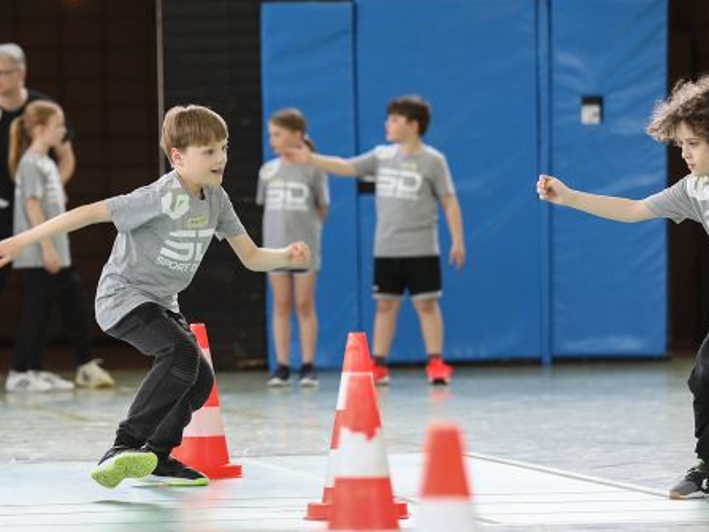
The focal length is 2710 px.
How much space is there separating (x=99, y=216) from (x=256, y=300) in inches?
395

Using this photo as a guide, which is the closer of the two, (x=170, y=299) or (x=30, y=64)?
(x=170, y=299)

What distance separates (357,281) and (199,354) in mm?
9663

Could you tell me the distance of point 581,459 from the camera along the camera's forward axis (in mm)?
11018

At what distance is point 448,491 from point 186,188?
5036 mm

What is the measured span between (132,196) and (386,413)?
179 inches

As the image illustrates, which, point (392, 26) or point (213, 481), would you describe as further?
point (392, 26)

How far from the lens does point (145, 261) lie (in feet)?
33.1

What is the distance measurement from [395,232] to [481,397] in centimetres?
213

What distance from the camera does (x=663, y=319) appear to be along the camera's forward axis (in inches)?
793

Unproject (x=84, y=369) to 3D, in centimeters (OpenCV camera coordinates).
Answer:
(-175, 67, 1755)

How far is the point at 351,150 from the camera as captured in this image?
63.9 feet

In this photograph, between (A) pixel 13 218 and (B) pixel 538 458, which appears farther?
(A) pixel 13 218

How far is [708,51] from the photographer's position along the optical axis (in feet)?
78.5

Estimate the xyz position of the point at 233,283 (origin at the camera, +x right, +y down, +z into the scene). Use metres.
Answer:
(-0.87, 0.13, 19.64)

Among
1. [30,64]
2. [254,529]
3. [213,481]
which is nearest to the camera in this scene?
[254,529]

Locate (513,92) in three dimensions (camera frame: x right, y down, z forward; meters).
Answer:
(1.15, -1.26, 19.73)

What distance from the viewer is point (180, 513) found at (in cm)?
887

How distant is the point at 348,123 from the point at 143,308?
9.59 m

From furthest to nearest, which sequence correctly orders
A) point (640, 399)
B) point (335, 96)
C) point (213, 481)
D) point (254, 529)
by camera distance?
point (335, 96) → point (640, 399) → point (213, 481) → point (254, 529)

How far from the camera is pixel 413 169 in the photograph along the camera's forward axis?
1751cm

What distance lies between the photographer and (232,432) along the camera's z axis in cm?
1296

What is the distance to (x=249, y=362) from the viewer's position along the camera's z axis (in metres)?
19.8
